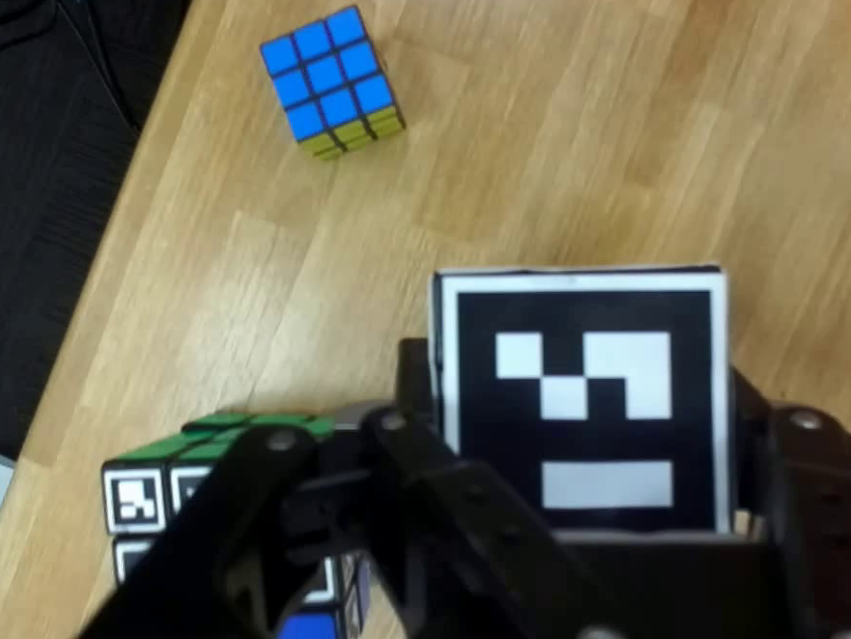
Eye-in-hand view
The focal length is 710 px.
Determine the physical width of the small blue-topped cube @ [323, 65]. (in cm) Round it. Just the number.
3
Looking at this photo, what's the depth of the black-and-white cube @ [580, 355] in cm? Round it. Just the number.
13
